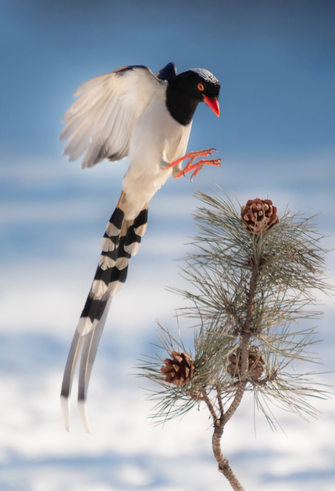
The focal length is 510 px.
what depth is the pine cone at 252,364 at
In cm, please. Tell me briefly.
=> The pine cone at 252,364 has a depth from the camera of 81.8 cm.
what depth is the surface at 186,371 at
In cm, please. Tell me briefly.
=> The surface at 186,371 has a depth from the camera of 79.0 cm.
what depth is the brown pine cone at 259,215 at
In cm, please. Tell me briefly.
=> The brown pine cone at 259,215 has a depth from the camera of 76.0 cm.
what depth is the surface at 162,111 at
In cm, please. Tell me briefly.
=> The surface at 162,111 has a depth from the camera of 89.6 cm.
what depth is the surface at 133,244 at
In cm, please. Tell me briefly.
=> The surface at 133,244 has a depth from the camera of 97.6 cm.
